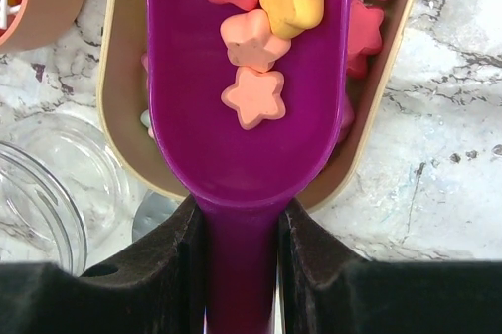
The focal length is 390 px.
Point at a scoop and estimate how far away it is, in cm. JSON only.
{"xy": [244, 176], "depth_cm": 12.4}
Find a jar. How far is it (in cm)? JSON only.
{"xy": [25, 192], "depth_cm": 21.0}
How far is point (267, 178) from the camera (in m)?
0.123
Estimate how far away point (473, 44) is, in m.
0.164
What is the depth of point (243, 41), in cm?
12.7
